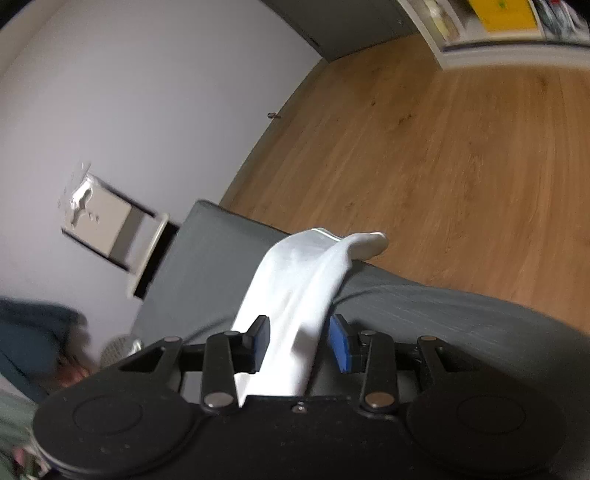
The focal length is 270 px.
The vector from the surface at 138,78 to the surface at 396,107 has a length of 142.7 centimetres.
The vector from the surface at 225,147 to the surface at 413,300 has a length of 167.4 centimetres.
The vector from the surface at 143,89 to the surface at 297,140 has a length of 99.1 centimetres.
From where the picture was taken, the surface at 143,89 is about 117.5 centimetres away.
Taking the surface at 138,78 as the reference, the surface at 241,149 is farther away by 49.7 centimetres.
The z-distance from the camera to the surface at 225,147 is 156.6 centimetres.
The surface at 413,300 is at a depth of 14.3 centimetres.
